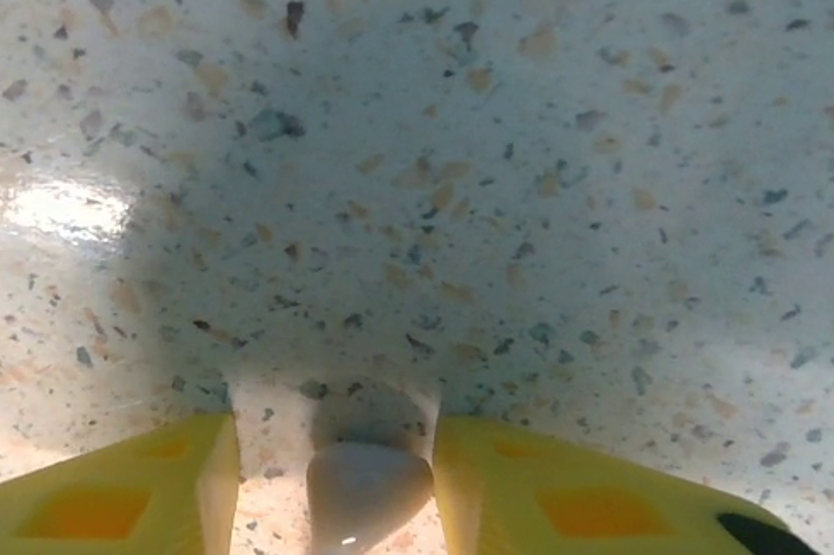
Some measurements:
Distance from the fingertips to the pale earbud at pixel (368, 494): 0.9 cm.
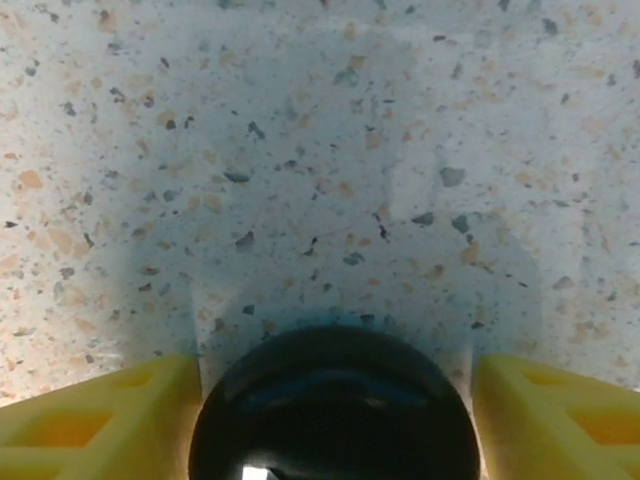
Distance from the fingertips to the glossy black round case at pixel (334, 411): 1.8 cm.
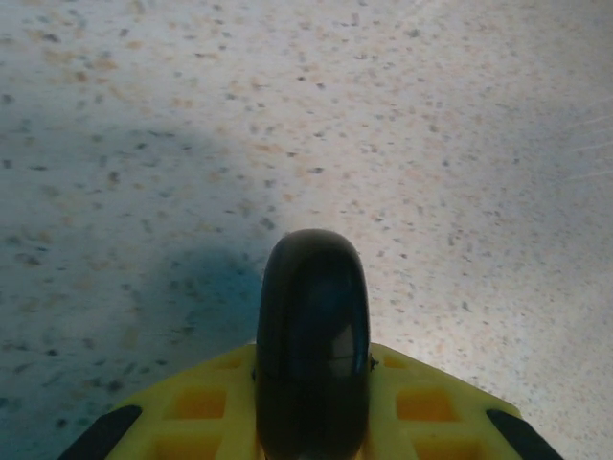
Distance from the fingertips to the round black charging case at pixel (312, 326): 3.3 cm.
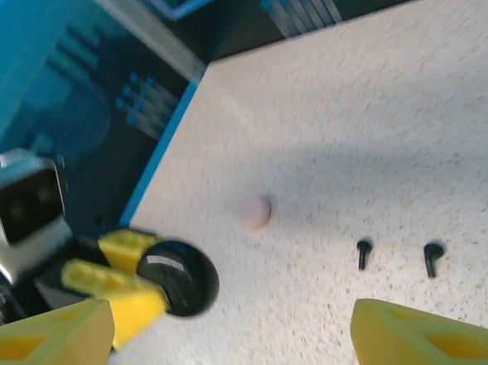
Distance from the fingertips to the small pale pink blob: 37.5 cm.
